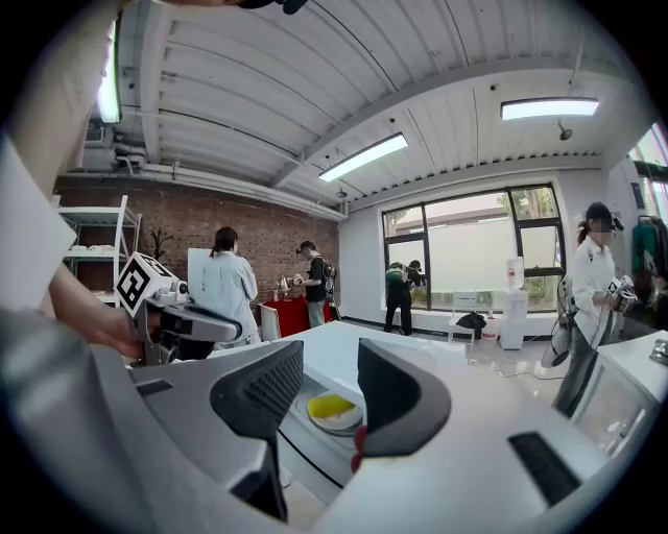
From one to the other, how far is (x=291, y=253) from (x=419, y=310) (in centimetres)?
286.2

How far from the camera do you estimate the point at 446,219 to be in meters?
2.674

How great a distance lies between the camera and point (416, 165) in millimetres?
2206

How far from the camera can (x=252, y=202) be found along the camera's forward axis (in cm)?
257.0

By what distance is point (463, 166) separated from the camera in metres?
1.982

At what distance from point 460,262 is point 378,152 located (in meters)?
2.430

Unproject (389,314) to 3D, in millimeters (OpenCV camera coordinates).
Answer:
(997, 855, 2660)

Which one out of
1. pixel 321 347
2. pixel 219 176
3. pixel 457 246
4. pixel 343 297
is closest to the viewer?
pixel 321 347

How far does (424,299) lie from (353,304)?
1681mm

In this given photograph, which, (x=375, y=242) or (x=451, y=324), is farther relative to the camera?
(x=375, y=242)

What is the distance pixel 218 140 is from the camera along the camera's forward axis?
145.8 cm

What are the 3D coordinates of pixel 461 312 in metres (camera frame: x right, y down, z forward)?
(2.192, 0.789, 2.220)

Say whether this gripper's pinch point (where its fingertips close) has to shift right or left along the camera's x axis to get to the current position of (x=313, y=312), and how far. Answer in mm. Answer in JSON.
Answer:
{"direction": "left", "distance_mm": 278}

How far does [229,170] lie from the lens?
215.2 cm

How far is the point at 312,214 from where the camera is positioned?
3581 millimetres

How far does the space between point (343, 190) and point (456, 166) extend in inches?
87.74

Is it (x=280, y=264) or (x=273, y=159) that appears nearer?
(x=273, y=159)

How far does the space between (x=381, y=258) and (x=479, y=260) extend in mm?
1958

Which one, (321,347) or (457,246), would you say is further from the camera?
(457,246)

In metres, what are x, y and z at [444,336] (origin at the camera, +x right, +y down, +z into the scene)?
(2.022, 1.284, 2.419)

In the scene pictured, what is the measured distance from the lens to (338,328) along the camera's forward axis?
51.1 cm

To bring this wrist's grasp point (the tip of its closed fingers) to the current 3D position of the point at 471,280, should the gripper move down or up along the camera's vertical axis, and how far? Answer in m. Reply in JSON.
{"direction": "down", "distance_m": 0.199}

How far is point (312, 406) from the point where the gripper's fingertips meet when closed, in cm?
41.5

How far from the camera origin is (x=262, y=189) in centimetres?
228.0

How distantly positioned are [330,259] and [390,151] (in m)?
2.769

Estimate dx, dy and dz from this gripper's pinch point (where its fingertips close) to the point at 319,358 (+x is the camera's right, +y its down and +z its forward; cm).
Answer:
(-2.3, 15.1, 21.5)

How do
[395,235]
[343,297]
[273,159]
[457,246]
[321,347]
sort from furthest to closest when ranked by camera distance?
[343,297]
[395,235]
[457,246]
[273,159]
[321,347]
